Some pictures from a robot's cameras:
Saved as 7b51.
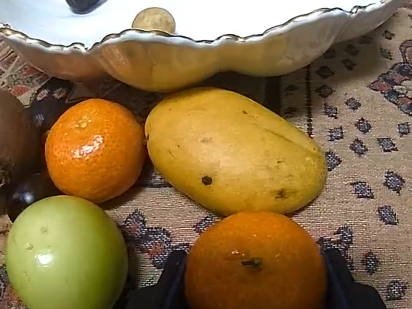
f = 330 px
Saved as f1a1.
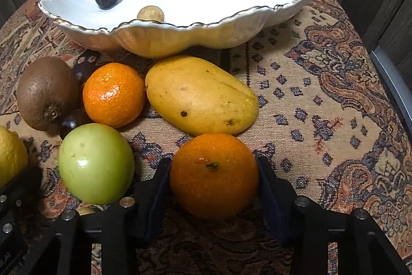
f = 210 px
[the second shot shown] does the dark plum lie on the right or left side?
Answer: Left.
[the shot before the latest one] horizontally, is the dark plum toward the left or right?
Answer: Left.
